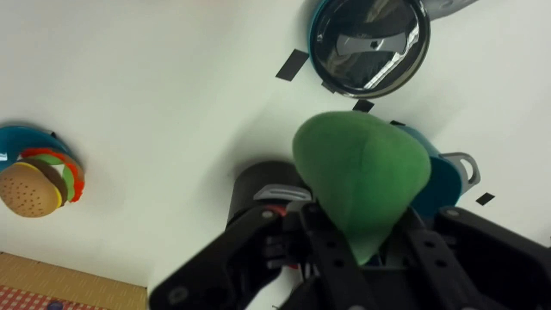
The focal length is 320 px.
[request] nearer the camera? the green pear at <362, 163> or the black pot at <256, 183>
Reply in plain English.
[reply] Going with the green pear.
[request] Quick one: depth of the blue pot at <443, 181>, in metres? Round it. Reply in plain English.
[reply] The camera is 0.37 metres from the blue pot at <443, 181>.
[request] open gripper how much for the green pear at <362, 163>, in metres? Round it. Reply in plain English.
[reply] Just about 0.05 metres.
